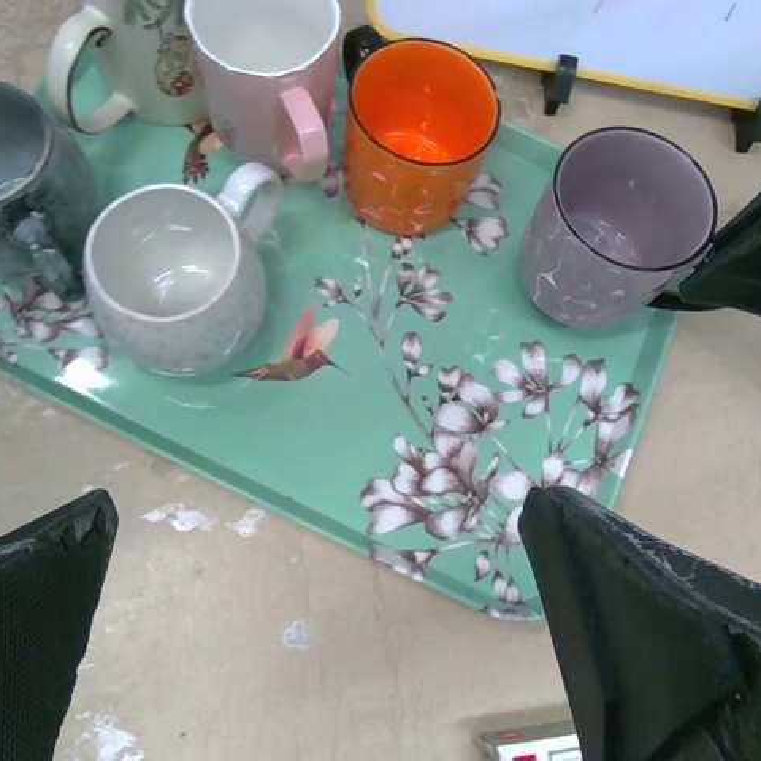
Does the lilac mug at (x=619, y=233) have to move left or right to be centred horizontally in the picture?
left

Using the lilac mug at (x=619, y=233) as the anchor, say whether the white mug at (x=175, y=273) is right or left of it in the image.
left

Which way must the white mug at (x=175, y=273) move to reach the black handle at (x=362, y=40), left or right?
right

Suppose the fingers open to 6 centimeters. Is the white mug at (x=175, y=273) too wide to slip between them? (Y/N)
Y

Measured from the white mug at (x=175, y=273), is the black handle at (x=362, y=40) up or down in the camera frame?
up

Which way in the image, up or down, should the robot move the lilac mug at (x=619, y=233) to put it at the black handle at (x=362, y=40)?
up

